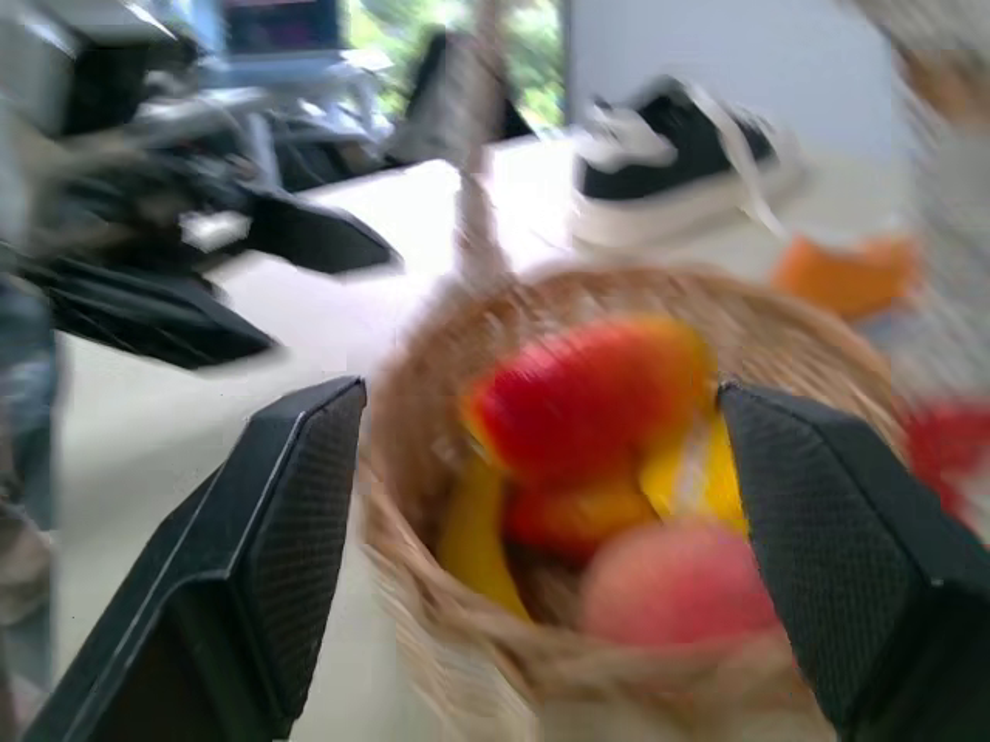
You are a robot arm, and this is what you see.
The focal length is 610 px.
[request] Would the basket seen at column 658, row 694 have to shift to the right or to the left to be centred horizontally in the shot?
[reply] Left.
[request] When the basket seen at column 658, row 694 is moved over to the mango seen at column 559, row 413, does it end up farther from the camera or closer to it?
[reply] Farther.
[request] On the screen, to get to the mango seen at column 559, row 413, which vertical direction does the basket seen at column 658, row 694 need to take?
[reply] Up.
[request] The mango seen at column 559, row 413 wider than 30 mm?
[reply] Yes.
